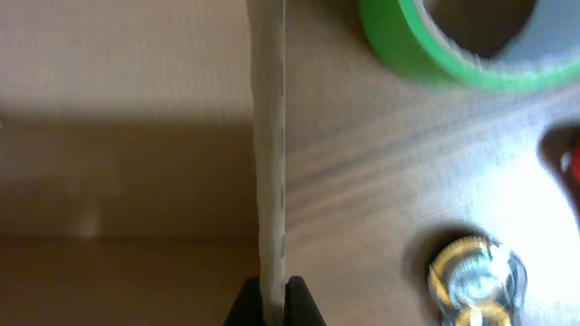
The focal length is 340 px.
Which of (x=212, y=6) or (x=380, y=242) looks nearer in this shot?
(x=212, y=6)

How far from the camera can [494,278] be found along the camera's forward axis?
0.181m

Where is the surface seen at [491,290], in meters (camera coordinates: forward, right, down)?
(0.182, 0.107, 0.068)

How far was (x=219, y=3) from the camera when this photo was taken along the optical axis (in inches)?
6.24

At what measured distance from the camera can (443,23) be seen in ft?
0.539

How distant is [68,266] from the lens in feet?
0.520

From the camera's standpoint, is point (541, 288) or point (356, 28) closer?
point (356, 28)

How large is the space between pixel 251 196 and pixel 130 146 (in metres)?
0.066

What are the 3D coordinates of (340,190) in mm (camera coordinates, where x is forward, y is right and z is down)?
(180, 26, 14)

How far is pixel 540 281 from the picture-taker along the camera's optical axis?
19.2 cm

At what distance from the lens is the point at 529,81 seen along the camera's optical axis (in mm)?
122

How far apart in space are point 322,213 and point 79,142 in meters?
0.130

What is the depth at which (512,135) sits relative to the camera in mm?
176

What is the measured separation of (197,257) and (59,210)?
0.078 m

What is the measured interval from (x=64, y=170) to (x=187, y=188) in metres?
0.064

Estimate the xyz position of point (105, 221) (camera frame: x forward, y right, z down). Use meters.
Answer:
(0.175, -0.097, 0.031)

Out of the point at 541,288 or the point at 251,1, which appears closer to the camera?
the point at 251,1

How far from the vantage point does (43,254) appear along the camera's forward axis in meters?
0.166

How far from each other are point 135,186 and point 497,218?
19.2 cm

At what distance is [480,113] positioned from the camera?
17.3cm

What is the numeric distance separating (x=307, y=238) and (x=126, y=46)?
0.133m
